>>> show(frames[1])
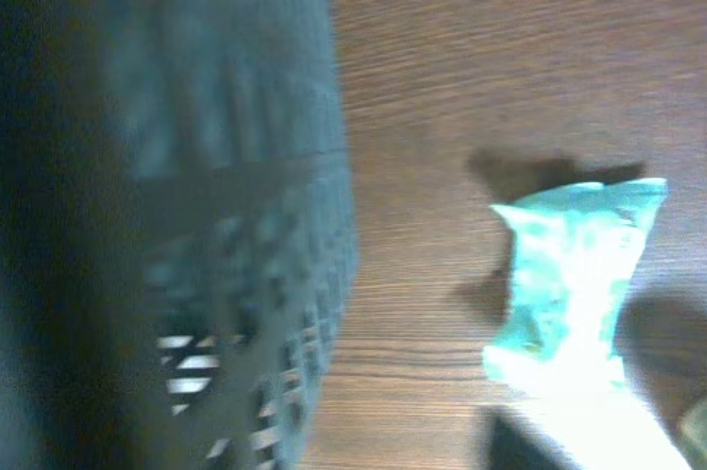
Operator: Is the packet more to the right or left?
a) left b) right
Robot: b)
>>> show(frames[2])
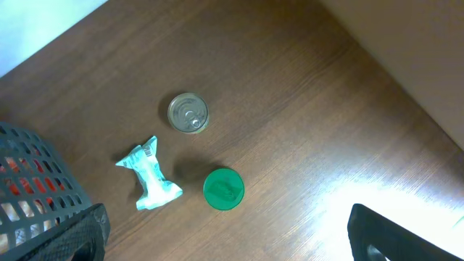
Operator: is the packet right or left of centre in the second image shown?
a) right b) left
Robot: b)
